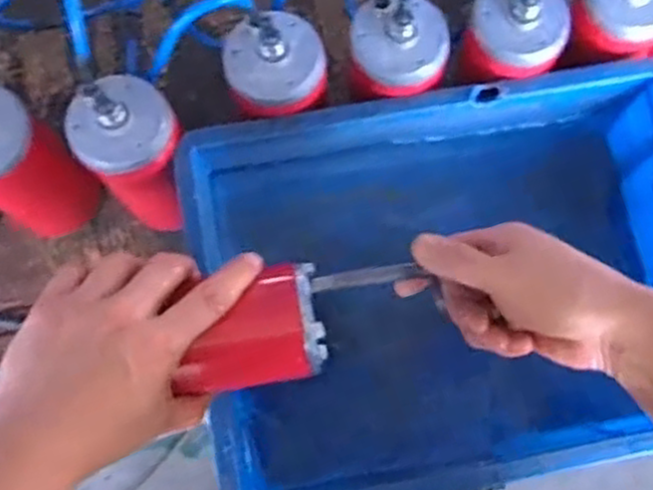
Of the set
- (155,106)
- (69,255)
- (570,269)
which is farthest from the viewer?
(69,255)

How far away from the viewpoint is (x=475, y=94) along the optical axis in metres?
0.580

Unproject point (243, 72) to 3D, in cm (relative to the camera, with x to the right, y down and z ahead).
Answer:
(-6.1, -12.9, 55.8)

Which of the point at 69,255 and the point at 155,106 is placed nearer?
the point at 155,106

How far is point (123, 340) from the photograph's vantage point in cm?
42.5

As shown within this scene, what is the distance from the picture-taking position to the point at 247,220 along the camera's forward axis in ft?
2.162

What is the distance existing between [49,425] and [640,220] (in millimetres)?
499

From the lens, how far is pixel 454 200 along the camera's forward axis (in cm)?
66.6

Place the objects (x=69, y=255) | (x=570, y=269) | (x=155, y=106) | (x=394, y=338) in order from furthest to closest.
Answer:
(x=69, y=255), (x=394, y=338), (x=155, y=106), (x=570, y=269)

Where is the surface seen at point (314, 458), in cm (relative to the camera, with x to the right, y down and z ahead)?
(-0.9, 17.1, 59.0)

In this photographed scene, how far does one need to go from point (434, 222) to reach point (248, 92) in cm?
21.6

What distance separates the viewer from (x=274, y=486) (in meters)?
0.576

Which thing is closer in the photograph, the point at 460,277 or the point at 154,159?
the point at 460,277

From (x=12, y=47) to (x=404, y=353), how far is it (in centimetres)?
50.5

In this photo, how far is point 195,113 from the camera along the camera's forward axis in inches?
29.64

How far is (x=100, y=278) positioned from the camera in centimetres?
46.7

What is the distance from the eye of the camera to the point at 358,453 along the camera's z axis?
1.952ft

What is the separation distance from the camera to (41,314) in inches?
17.59

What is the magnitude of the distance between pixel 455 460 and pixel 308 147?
279 mm

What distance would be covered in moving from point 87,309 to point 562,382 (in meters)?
0.366

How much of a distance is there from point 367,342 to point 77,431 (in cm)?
26.2

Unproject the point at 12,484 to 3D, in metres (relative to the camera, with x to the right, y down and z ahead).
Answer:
(-0.164, 0.125, 0.395)

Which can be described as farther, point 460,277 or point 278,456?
point 278,456
